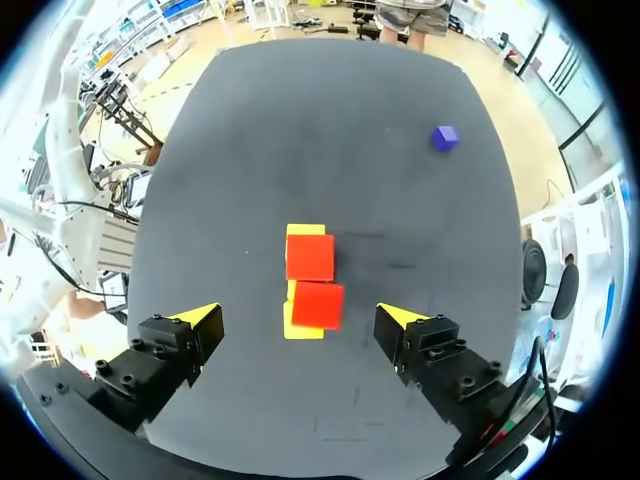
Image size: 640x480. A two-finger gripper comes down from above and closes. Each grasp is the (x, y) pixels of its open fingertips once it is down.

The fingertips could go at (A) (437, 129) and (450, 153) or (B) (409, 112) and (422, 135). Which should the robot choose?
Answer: A

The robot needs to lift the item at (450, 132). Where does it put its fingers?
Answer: [[431, 127], [450, 156]]

